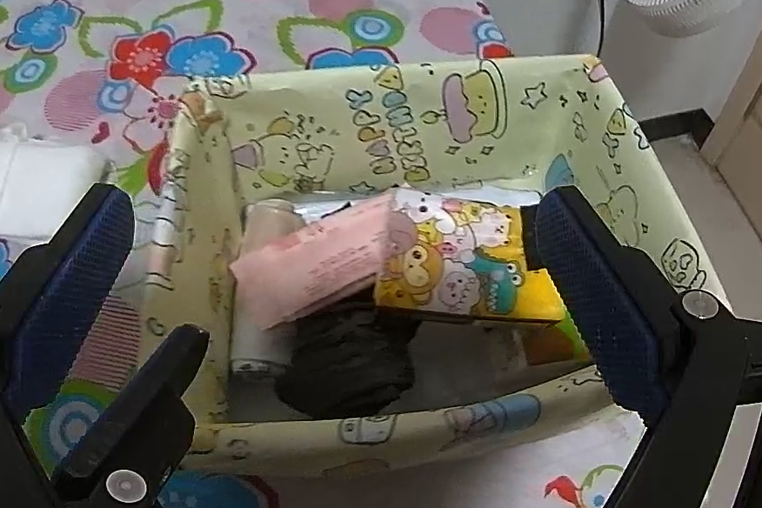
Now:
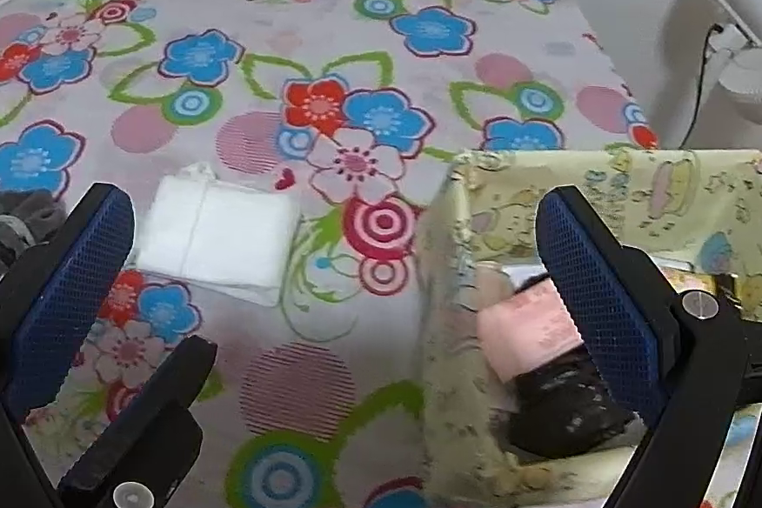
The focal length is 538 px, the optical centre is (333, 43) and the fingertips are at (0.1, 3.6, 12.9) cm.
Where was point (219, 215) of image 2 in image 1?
[24, 173]
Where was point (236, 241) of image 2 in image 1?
[36, 196]
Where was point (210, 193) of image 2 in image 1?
[18, 152]
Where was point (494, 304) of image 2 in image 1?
[263, 246]
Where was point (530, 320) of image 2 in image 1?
[297, 263]
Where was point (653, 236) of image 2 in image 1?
[471, 162]
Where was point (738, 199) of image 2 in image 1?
[573, 114]
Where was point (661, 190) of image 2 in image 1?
[458, 108]
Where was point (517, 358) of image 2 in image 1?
[278, 305]
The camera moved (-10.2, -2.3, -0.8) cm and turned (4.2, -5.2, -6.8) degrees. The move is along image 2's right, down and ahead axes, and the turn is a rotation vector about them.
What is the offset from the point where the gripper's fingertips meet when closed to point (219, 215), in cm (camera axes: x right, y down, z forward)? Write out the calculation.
Same point in image 1: (24, 173)
Lens distortion: too large to triangulate
Estimated depth ≈ 29.4 cm
Right of the camera ≈ -6.6 cm
Down from the camera ≈ 9.9 cm
From the fingertips = (right, down, depth) − fingertips = (-6.6, 9.9, 29.4) − (0.1, 3.6, 12.9) = (-6.7, 6.3, 16.5) cm
Between the fingers? no
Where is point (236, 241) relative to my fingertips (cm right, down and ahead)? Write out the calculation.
Same point in image 1: (36, 196)
Lens distortion: too large to triangulate
Estimated depth ≈ 28.4 cm
Right of the camera ≈ -5.5 cm
Down from the camera ≈ 11.1 cm
From the fingertips = (right, down, depth) − fingertips = (-5.5, 11.1, 28.4) − (0.1, 3.6, 12.9) = (-5.6, 7.5, 15.5) cm
Between the fingers? no
